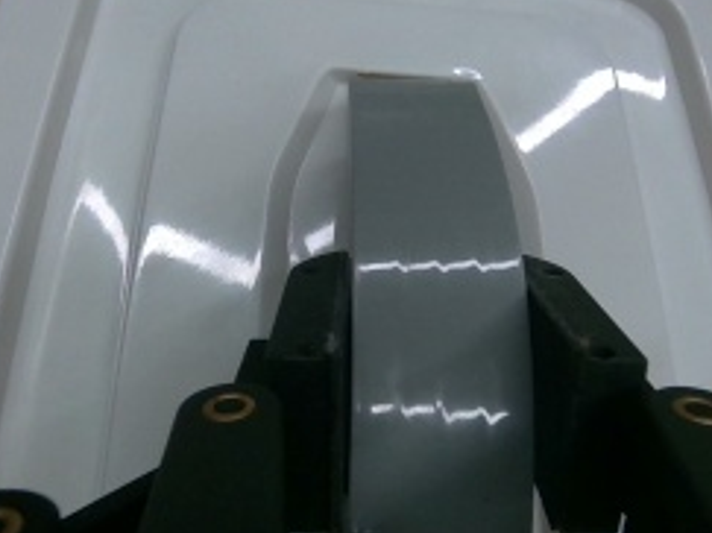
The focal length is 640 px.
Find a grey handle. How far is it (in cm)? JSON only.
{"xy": [429, 276], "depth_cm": 8.4}
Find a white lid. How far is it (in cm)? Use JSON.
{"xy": [112, 133], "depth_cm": 13.4}
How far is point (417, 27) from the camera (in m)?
0.151
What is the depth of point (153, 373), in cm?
11.8
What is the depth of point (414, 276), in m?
0.084
